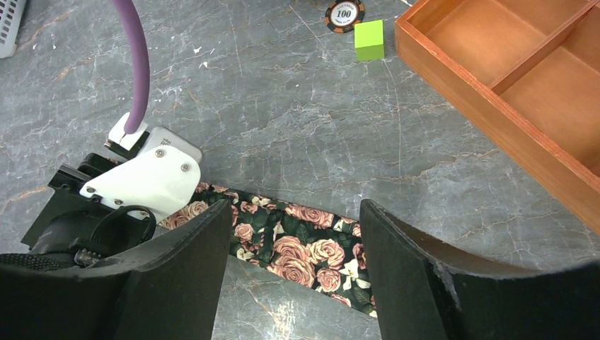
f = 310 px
i need the depth for the surface at (357,69)
0.295 metres
how far is it the surface at (345,89) to the surface at (514,180)
0.160 metres
How far into the scene is the surface at (395,26), counting from the camera?
0.242 metres
Tell me the distance from the viewpoint to the surface at (514,180).
0.236 metres
Determine whether the surface at (345,89) or the surface at (66,85) is closer to the camera.
the surface at (345,89)
What's the distance to the surface at (205,200) from the camera position?
0.308 metres
What distance is there between the surface at (357,69) and the surface at (205,200)?
0.198 metres
Can you measure the surface at (52,30) to the surface at (66,85)?
0.112 metres
